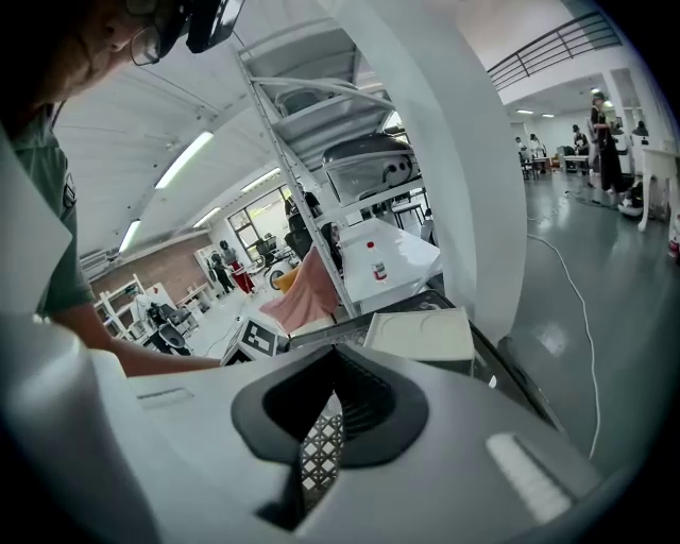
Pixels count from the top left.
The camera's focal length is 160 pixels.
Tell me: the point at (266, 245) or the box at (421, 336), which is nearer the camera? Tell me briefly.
The box at (421, 336) is closer.
